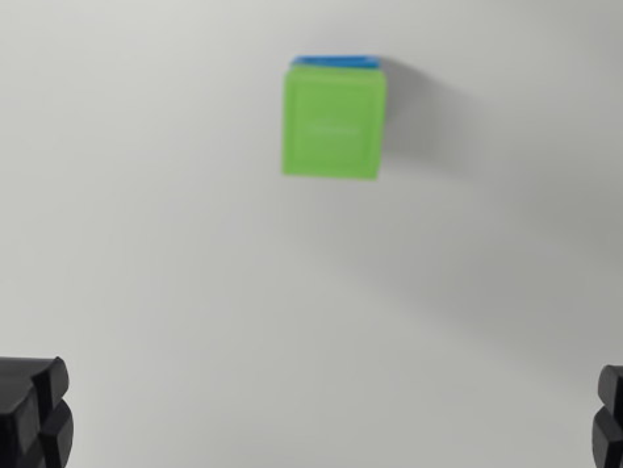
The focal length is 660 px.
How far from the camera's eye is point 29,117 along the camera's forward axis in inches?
18.42

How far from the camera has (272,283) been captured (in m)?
0.499

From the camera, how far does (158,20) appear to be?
17.45 inches

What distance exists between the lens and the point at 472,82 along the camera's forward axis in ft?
1.460

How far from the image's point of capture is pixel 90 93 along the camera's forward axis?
461 mm

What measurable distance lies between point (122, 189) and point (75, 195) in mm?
34

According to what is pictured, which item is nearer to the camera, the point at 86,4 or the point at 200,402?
the point at 86,4

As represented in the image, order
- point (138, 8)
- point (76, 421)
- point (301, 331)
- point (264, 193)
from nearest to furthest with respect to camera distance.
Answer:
point (138, 8) → point (264, 193) → point (301, 331) → point (76, 421)

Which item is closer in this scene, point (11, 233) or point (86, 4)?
point (86, 4)

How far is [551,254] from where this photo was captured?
0.481m

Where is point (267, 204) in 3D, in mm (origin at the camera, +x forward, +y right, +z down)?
(480, -32, -21)

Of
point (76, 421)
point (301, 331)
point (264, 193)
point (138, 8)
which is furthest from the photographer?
point (76, 421)

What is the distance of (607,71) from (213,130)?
27.2 cm

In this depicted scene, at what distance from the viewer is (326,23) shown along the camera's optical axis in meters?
0.438

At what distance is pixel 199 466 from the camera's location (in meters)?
0.553

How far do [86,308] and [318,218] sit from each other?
18.8 centimetres

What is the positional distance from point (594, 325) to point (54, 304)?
40.5 cm

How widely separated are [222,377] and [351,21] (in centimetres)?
28.4

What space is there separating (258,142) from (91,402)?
247 millimetres

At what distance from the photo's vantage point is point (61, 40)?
1.476 ft

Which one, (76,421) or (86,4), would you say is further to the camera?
(76,421)

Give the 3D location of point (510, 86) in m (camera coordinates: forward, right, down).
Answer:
(0.444, 0.136, -0.101)

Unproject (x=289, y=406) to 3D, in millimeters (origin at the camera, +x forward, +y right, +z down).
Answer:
(532, -17, 136)
